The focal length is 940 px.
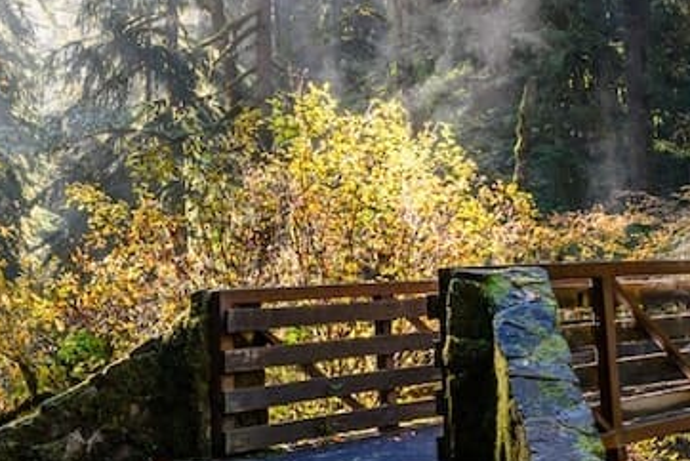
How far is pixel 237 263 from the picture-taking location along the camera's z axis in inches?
386

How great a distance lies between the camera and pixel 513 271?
488 centimetres

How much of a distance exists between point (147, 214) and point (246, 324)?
13.5 ft

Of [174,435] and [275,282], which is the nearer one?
[174,435]

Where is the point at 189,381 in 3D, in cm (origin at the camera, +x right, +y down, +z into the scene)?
(-103, 102, 647)

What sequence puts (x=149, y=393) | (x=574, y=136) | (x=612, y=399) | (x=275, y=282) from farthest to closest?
(x=574, y=136), (x=275, y=282), (x=149, y=393), (x=612, y=399)

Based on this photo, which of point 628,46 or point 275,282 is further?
point 628,46

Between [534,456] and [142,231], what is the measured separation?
7.43 metres

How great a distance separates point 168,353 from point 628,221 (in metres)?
10.1

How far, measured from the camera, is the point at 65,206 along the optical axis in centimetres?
1961

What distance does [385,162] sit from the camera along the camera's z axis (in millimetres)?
10090

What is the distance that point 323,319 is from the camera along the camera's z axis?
6614 millimetres

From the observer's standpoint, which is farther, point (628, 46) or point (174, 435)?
point (628, 46)

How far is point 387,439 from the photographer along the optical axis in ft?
23.1

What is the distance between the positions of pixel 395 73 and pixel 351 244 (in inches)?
312

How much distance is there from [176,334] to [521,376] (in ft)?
10.0

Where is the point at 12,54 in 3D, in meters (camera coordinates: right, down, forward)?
(-8.65, -4.64, 25.72)

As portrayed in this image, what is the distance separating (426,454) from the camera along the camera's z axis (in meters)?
6.09

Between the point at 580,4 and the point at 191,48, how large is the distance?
8.84 metres

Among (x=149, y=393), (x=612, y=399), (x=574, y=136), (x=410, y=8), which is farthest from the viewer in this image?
(x=574, y=136)

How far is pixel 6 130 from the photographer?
2426 centimetres

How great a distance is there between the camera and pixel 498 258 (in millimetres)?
10979

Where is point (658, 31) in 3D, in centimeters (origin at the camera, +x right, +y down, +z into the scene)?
(758, -482, 2195)
